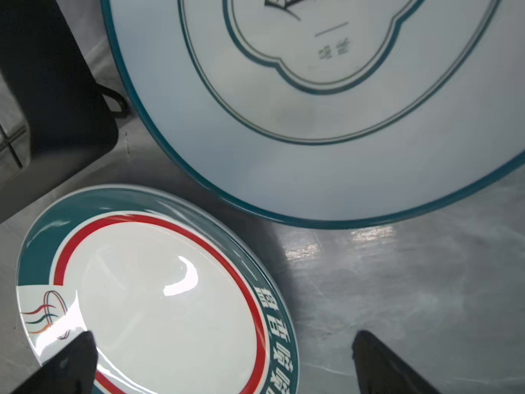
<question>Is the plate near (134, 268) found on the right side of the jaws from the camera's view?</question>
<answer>No</answer>
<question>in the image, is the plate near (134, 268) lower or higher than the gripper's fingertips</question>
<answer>Higher</answer>
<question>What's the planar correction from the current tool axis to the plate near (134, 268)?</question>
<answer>Left by 62 millimeters, then down by 38 millimeters</answer>
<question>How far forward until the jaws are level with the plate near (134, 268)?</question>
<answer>About 82 millimeters</answer>
